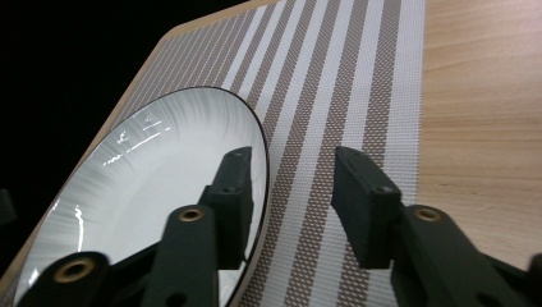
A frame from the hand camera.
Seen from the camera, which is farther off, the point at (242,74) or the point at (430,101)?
the point at (242,74)
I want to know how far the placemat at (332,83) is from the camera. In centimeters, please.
approx. 17.5 cm
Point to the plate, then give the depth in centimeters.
(154,168), 20.9 cm
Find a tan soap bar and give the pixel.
not found
